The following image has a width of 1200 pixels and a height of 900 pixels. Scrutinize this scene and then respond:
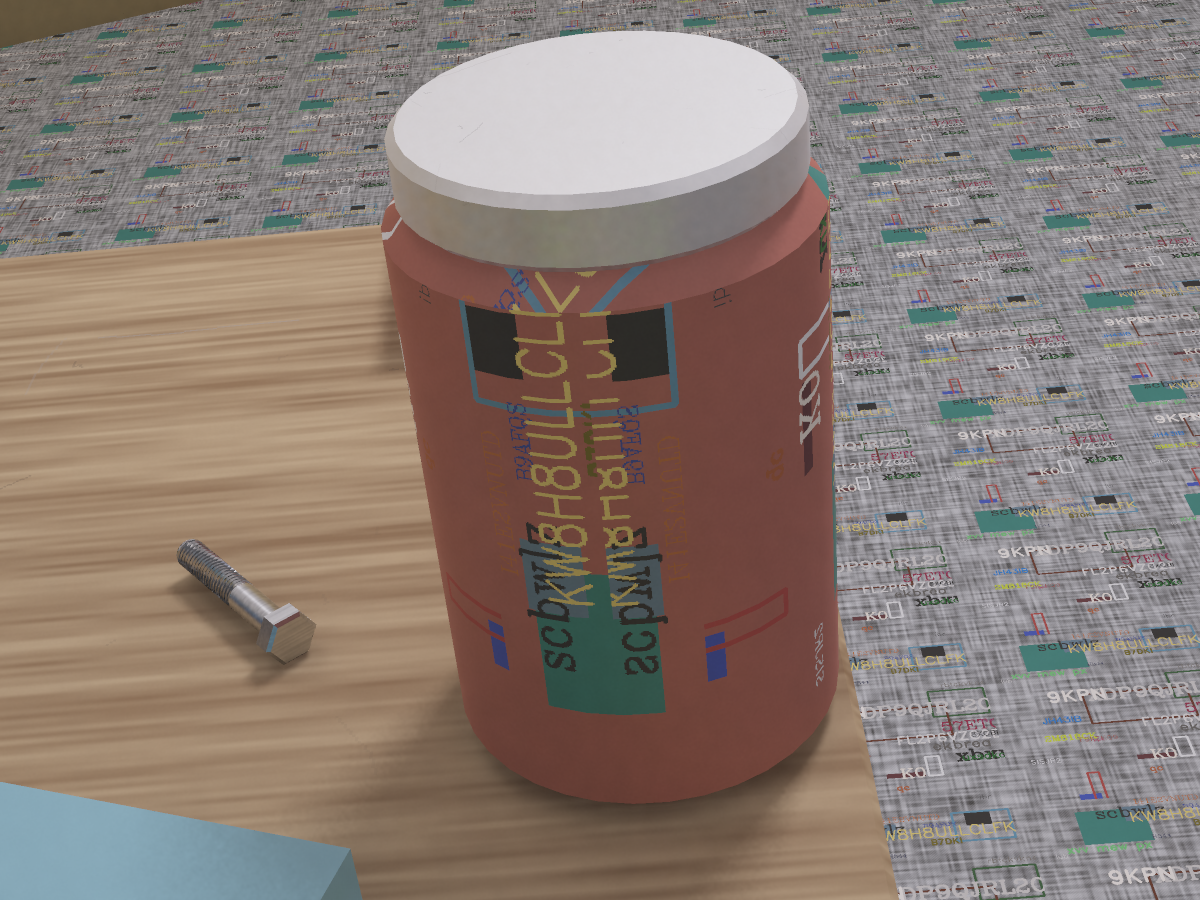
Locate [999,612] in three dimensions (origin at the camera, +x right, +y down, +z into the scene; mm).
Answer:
(408, 166, 1815)

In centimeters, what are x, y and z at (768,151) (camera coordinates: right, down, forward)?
(2.9, -5.2, 31.1)

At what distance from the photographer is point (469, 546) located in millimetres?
353

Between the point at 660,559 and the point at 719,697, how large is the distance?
1.54 inches

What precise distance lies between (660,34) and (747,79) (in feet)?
0.103

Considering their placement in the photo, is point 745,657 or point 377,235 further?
point 377,235

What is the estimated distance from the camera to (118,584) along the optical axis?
1.522 feet

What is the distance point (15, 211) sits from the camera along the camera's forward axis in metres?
2.855

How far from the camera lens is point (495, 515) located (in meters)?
0.341

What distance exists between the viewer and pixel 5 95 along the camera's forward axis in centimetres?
329.0

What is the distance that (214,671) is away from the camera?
431mm

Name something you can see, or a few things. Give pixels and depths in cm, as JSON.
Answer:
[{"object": "bolt", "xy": [250, 603], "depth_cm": 43.6}]

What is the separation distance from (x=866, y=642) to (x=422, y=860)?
57.41 inches

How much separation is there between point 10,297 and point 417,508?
8.22 inches

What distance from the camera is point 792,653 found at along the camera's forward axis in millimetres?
367

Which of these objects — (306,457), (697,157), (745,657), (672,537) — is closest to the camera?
(697,157)

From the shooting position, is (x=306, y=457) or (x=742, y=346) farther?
(x=306, y=457)

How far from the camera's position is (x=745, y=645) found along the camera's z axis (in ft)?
1.169
